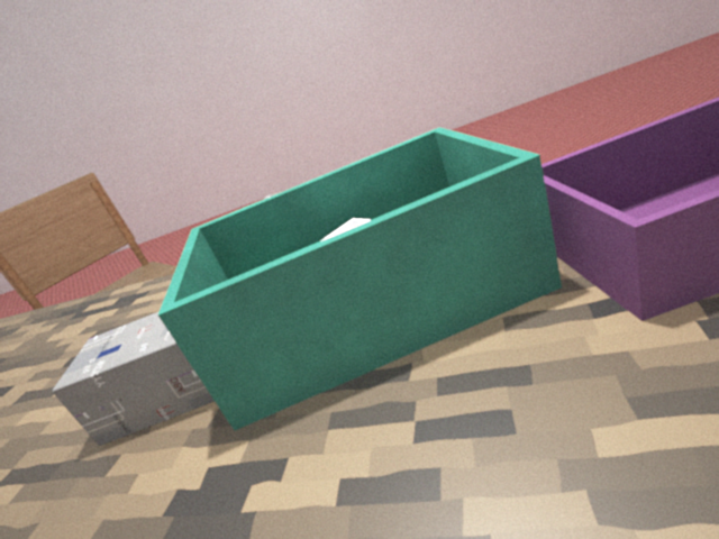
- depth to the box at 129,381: 393 millimetres
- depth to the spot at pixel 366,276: 343 millimetres
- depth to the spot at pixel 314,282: 335 millimetres
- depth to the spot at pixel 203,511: 311 millimetres
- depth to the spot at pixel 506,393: 309 millimetres
